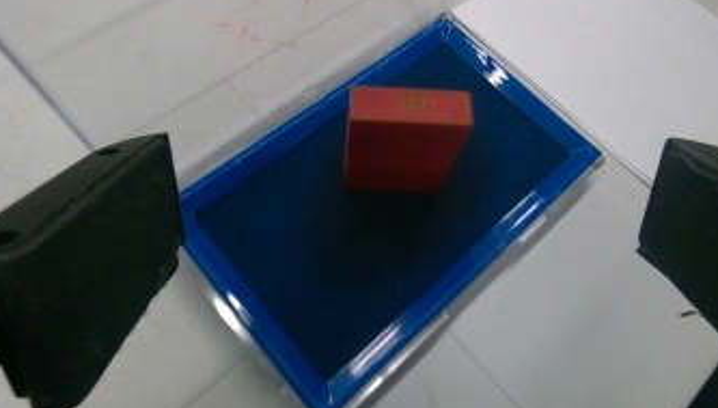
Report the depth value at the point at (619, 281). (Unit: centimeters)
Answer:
16.4 centimeters
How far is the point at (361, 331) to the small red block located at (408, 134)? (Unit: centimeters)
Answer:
6.0 centimeters
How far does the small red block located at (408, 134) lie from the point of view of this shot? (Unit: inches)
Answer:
4.9 inches
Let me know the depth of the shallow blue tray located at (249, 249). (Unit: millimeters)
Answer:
148 millimeters
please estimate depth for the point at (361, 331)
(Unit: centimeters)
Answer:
14.0 centimeters
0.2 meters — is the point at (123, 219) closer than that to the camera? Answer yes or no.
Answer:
yes
